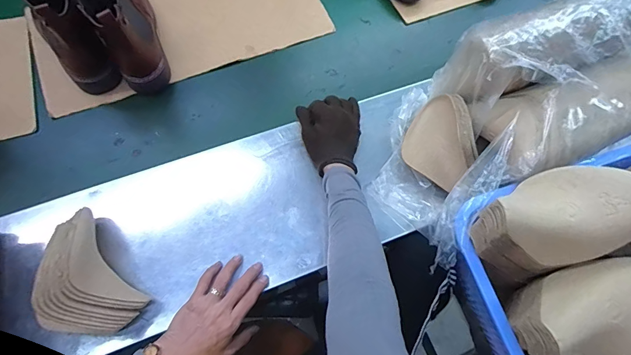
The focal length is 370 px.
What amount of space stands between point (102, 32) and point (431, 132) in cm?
51.1

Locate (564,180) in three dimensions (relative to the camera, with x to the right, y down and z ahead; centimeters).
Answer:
(27.8, 0.3, 41.3)

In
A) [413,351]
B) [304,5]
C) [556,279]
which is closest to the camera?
[556,279]

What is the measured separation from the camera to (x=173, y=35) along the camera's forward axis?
0.654m

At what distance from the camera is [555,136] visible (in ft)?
1.619

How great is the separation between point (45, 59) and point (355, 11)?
558mm

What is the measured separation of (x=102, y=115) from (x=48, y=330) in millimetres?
333

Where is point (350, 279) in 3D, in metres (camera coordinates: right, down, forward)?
(0.037, 0.109, 0.394)

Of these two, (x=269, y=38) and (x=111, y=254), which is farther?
(x=269, y=38)

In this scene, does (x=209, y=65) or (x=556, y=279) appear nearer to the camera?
(x=556, y=279)

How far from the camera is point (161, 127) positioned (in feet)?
2.021

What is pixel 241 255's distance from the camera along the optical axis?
1.731ft

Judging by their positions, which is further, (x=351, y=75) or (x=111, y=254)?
(x=351, y=75)

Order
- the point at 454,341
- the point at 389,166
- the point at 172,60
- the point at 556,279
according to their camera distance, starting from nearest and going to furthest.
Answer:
the point at 556,279
the point at 389,166
the point at 172,60
the point at 454,341

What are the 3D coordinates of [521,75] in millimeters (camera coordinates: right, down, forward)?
(278, -138, 500)

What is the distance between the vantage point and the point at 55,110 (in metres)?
0.608

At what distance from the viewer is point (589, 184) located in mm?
400

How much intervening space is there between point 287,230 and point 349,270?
0.536ft

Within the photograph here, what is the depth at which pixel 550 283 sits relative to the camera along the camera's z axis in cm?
41.7

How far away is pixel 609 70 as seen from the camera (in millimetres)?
529

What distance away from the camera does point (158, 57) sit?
0.604 meters

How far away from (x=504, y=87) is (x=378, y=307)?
13.81 inches

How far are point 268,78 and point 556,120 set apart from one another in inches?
17.58
